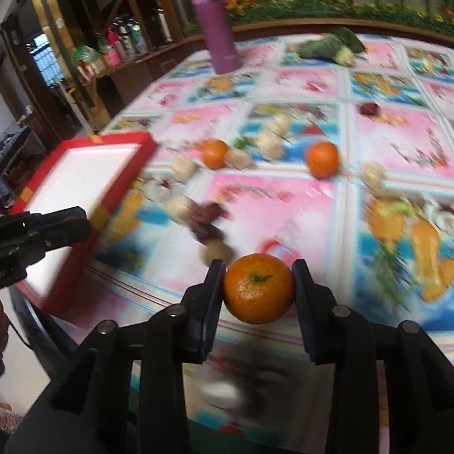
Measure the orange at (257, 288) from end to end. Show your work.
Physical size ≈ 3.1 cm
Endpoints: (223, 288), (293, 288)
Size in pixels = 293 − 223 = 70 px
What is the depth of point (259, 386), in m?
0.113
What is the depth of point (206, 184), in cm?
23.6
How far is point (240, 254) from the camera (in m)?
0.178
